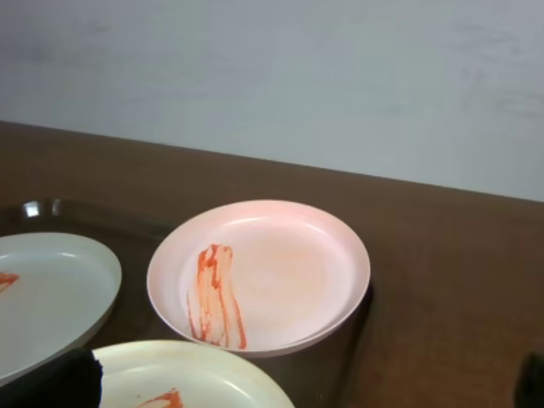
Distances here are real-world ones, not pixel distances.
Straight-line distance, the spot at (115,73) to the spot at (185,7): 16.6cm.
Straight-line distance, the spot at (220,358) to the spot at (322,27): 44.0cm.
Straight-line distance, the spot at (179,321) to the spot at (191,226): 10.6cm.
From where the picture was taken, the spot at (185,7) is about 62.0cm away.
